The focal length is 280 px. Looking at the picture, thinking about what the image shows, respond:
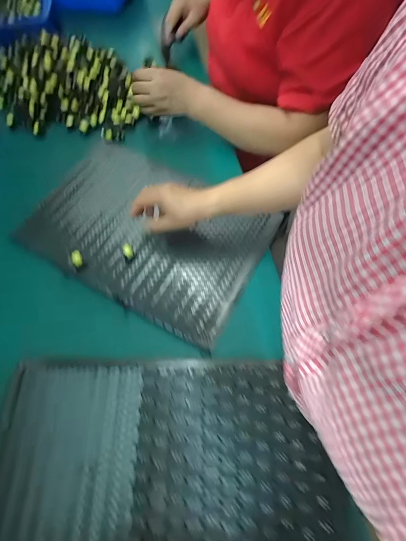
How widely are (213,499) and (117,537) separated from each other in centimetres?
11.6

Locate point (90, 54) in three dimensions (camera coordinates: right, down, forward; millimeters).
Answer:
(-271, -519, 679)

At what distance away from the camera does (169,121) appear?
607 millimetres

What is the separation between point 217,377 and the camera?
1.253 feet

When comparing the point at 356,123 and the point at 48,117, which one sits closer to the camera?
the point at 356,123

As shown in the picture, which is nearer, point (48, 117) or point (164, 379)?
point (164, 379)

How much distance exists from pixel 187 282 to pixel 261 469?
268 mm

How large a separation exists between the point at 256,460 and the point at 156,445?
12.2 centimetres

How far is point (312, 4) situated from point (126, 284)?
50.2 centimetres

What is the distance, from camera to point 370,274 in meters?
0.17

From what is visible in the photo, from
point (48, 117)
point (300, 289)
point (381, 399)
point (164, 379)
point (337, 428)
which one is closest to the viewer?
point (381, 399)

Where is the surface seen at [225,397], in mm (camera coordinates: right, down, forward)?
(29, 166, 370)

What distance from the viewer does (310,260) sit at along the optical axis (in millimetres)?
220

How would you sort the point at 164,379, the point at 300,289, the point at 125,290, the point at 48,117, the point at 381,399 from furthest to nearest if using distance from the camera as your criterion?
the point at 48,117, the point at 125,290, the point at 164,379, the point at 300,289, the point at 381,399

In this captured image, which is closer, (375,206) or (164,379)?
(375,206)

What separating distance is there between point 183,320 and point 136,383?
0.11 m

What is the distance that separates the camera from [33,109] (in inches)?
23.71

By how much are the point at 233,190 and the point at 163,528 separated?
0.42 meters

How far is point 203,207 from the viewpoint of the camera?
409 mm

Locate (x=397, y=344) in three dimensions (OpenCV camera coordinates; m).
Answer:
(0.101, 0.038, 0.147)

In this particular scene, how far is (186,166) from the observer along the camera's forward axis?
0.57 m

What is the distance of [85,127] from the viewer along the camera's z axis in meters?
0.61

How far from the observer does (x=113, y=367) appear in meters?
0.41
